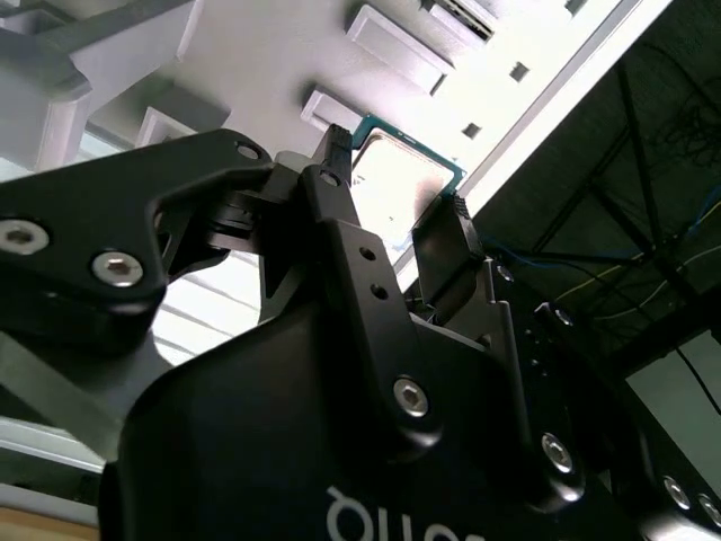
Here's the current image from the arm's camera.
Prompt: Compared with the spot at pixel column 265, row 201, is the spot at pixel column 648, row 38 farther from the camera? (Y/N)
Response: Y

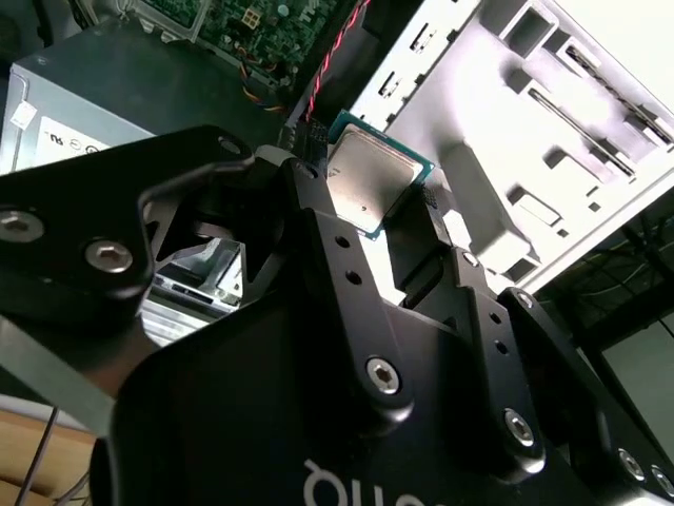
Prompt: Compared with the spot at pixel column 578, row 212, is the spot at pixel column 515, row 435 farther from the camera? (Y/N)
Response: N

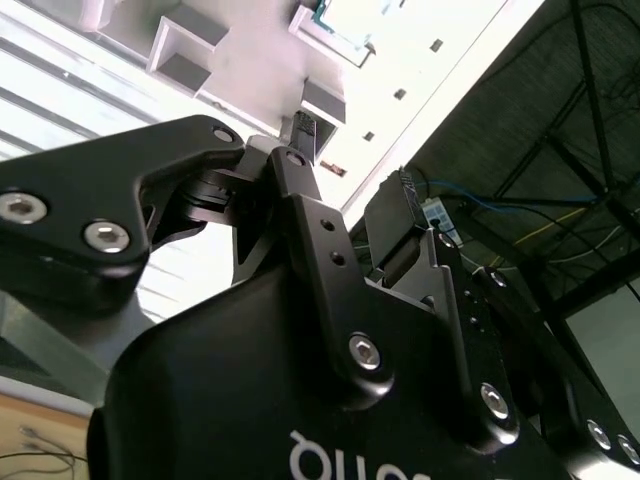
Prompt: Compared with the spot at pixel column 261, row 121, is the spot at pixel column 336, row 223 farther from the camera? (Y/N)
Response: N

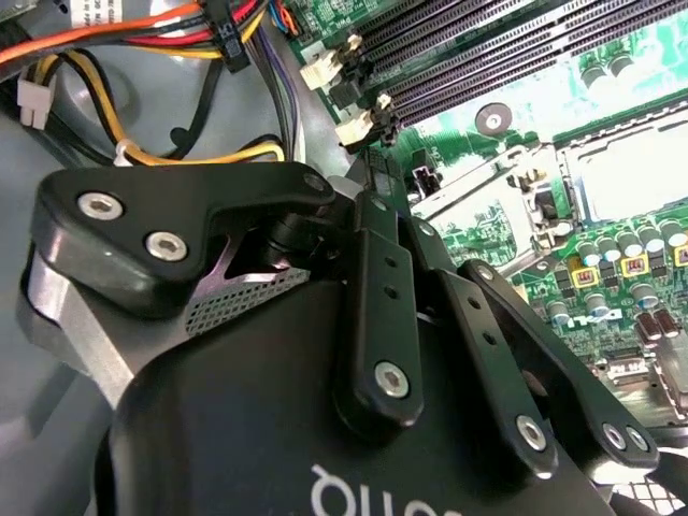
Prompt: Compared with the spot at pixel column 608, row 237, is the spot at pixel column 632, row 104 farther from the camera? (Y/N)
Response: N

